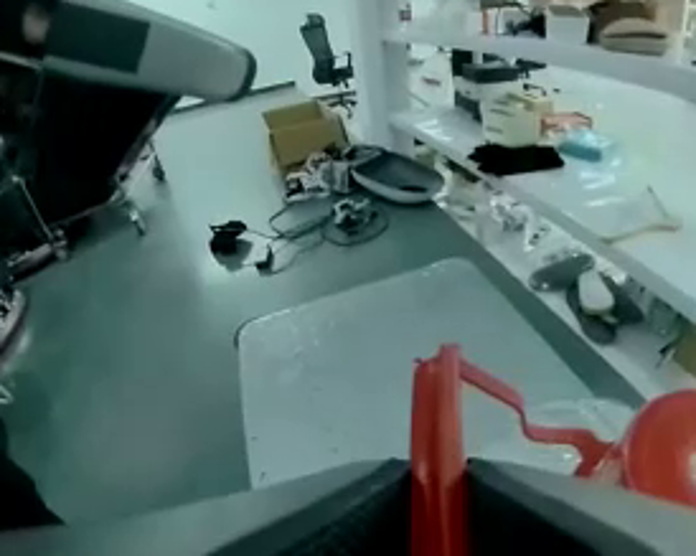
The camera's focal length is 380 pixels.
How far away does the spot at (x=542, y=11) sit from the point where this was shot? Roughly 82.7 centimetres
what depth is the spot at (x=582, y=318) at Roughly 109.7 centimetres
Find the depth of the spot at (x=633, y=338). Roughly 99.7 centimetres
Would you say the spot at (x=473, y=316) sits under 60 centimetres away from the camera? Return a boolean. False
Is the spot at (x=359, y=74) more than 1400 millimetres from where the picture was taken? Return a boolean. True
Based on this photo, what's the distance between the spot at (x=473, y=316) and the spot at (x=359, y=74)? Roughly 163.1 centimetres
